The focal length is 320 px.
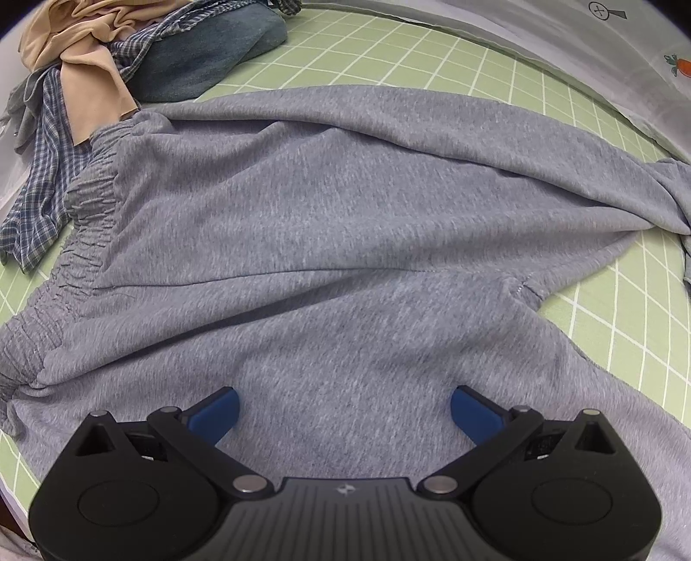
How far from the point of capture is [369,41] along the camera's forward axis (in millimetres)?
263

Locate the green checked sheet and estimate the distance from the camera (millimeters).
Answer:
(432, 56), 254 millimeters

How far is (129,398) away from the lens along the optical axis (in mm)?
137

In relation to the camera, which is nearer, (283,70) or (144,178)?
(144,178)

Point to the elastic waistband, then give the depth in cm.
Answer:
[82,225], 16.8 cm

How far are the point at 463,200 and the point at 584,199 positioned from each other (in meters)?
0.107

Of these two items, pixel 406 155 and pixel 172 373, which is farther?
pixel 406 155

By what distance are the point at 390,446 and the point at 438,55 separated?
1.214 feet

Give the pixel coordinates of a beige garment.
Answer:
[82,48]

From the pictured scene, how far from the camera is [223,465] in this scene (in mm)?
65

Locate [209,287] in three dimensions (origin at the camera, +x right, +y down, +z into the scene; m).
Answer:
(-0.070, -0.013, 0.157)

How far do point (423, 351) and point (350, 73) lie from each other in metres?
0.258

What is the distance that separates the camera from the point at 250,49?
9.40 inches

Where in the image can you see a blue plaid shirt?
(39, 190)

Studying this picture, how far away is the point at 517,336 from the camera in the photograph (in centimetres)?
14.0

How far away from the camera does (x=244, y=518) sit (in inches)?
1.91

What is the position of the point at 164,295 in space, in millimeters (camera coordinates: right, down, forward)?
(-100, -10, 159)

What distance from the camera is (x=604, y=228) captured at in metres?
0.161

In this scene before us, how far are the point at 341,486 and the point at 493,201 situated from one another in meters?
0.192

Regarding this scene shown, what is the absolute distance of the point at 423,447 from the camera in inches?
5.34

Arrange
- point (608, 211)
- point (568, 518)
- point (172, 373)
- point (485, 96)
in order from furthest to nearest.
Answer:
point (485, 96), point (608, 211), point (172, 373), point (568, 518)
